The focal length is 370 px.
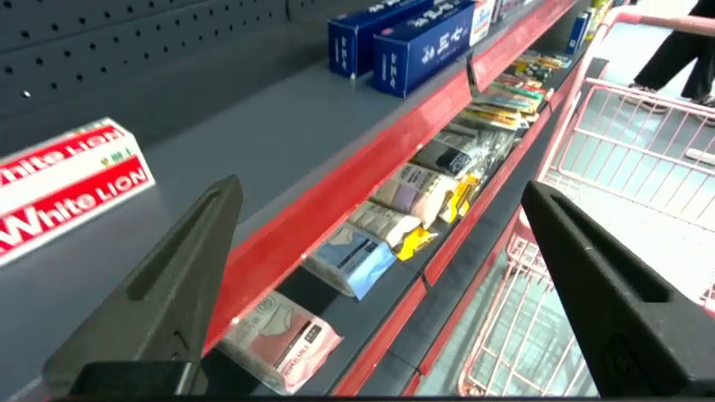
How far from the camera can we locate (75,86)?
0.400 meters

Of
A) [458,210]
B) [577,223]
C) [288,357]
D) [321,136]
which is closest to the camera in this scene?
[577,223]

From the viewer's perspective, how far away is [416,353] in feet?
3.383

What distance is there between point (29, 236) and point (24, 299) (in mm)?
43

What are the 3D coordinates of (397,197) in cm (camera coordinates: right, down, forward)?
(8.9, -2.8, 82.4)

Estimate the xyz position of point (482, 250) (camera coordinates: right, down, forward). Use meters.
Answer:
(0.428, 0.140, 1.268)

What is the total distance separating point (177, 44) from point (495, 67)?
41.1 centimetres

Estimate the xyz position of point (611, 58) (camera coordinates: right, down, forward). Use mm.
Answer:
(1865, -1113, 2694)

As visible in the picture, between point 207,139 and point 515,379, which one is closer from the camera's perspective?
point 207,139

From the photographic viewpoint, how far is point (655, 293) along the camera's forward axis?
8.6cm

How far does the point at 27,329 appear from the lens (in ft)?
0.620

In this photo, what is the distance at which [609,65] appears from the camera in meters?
2.616

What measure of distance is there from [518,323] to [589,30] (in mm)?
1285

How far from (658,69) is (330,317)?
8.059 ft

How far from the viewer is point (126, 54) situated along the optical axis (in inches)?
16.81

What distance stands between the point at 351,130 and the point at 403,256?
479 millimetres

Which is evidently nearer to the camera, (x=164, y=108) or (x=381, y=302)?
(x=164, y=108)

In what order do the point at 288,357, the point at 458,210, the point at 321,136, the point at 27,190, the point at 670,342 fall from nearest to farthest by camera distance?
the point at 670,342
the point at 27,190
the point at 321,136
the point at 288,357
the point at 458,210

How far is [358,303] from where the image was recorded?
0.680 meters

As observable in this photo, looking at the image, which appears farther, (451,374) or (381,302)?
(451,374)

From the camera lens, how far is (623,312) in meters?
0.083

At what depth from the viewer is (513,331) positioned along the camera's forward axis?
117.9 centimetres

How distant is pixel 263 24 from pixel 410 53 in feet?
1.060
